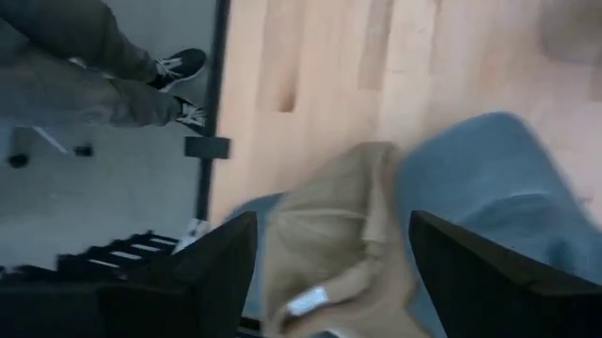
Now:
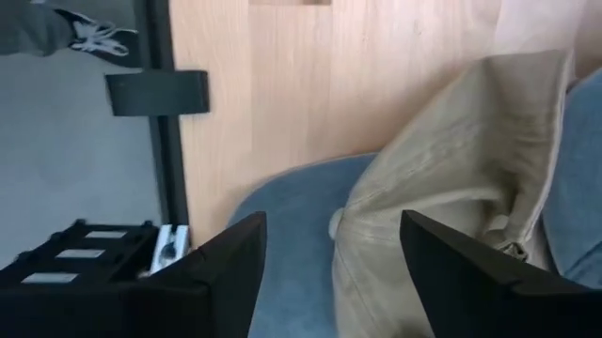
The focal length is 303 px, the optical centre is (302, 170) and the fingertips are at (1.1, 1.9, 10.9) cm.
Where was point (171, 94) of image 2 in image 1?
[212, 148]
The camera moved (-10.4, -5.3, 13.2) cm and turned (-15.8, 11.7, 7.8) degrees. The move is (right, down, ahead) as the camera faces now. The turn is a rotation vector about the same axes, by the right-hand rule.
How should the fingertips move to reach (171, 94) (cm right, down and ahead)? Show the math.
Same point in image 1: (212, 148)
Lens distortion: small
With the camera's turn undone = (212, 148) rotated by (15.8, -11.7, -7.8) degrees = (122, 73)
Shift in x = 122 - 171 = -49 px
Pixels from centre = 122 - 302 = -180 px
Depth = (focal length * move right - pixels from centre * move ahead) / shift = (303 * (-10.4) - (-180) * 13.2) / (-49) = (-3151.2 - (-2376)) / (-49) = -775.2 / (-49) = 15.8 cm
Right of the camera = (x - centre x) * depth / focal length = (171 - 302) * 15.8 / 303 = -6.8 cm
Down from the camera = (y - centre y) * depth / focal length = (94 - 170) * 15.8 / 303 = -4.0 cm
Offset = (right, down, depth) - fingertips = (-6.8, -4.0, 15.8) - (1.1, 1.9, 10.9) = (-7.9, -5.9, 4.9) cm
Between the fingers? no
